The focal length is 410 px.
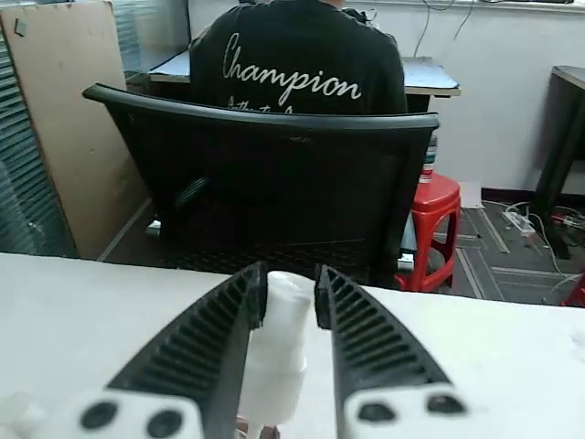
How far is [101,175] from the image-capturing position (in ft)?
4.59

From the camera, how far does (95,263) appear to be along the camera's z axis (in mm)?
559

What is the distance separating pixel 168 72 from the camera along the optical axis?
5.112 feet

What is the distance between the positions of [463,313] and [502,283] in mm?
1381

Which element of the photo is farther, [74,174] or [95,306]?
[74,174]

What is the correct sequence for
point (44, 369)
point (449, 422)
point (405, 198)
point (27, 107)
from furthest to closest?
point (27, 107) > point (405, 198) > point (44, 369) > point (449, 422)

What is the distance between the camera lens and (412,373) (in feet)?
0.28

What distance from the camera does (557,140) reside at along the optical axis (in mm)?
2048

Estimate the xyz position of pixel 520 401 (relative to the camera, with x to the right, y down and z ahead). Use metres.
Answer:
(0.221, 0.183, 0.417)

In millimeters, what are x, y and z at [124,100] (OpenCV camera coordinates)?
(-239, -162, 562)

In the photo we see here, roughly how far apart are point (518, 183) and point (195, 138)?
213.5 centimetres

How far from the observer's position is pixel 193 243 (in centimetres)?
77.7

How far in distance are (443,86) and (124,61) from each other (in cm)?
115.1

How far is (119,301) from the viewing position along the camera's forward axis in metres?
0.50

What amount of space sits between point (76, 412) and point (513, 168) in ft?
8.09

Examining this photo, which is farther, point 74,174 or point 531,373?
point 74,174

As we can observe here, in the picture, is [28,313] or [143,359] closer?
[143,359]

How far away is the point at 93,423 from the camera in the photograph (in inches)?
2.78

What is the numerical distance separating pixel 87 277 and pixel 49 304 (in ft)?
0.18

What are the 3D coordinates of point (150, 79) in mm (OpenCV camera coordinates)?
(-577, -538, 1584)

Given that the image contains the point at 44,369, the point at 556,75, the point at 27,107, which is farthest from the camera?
the point at 556,75

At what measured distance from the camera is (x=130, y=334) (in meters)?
0.46

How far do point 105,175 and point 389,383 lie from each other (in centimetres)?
151.3
